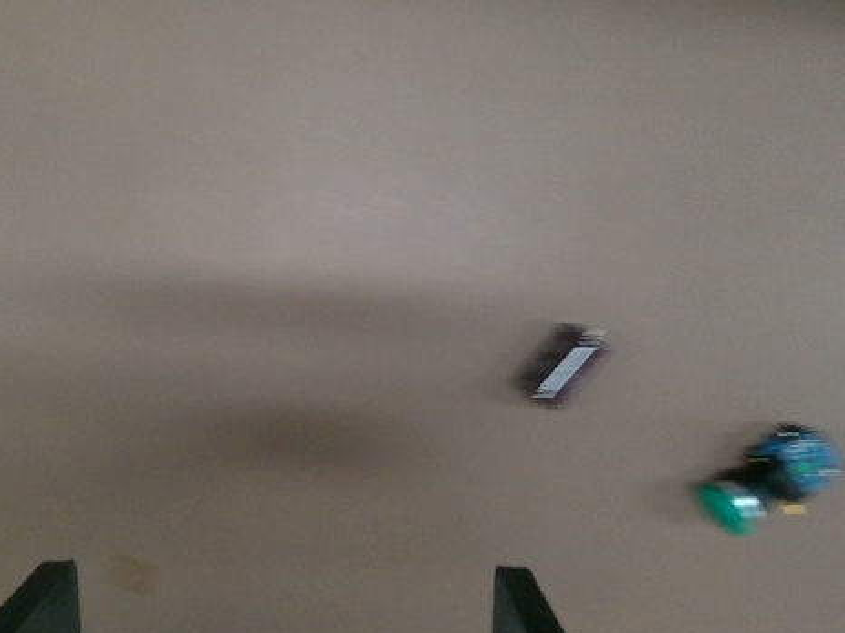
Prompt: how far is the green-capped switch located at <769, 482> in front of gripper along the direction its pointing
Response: Close to 27.3 centimetres.

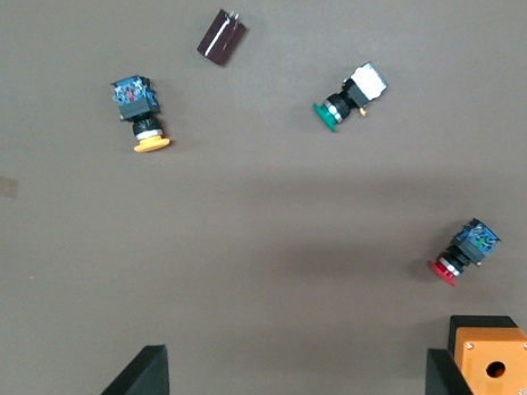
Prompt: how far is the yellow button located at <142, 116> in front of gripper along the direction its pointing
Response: Close to 33.3 centimetres.

